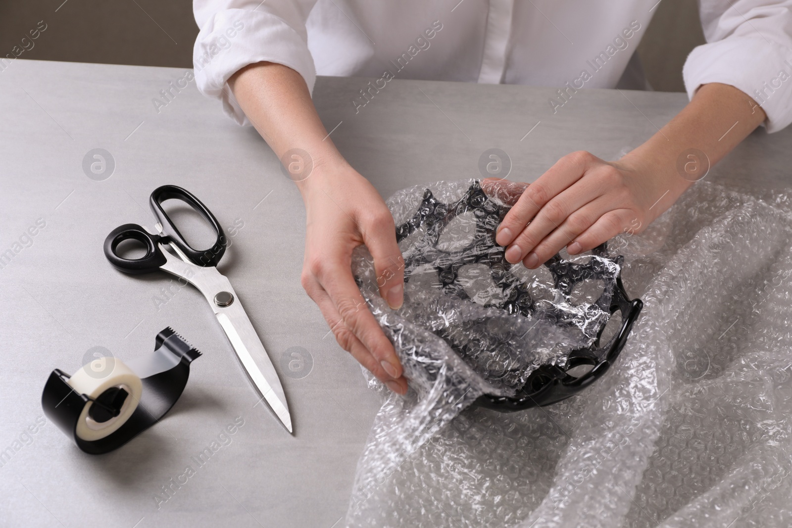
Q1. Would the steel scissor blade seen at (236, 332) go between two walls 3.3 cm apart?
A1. Yep.

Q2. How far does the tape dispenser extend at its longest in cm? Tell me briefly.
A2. 11.1 cm, roughly.

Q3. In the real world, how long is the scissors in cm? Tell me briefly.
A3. Looks like 23.1 cm.

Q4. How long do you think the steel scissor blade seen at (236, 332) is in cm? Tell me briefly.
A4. 17.2 cm or so.

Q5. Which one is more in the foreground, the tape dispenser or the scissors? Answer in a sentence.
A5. I'd say the tape dispenser.

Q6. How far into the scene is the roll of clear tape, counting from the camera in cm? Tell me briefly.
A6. 49.8 cm or so.

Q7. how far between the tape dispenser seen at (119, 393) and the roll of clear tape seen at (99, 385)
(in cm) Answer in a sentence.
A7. The distance is about 2.4 cm.

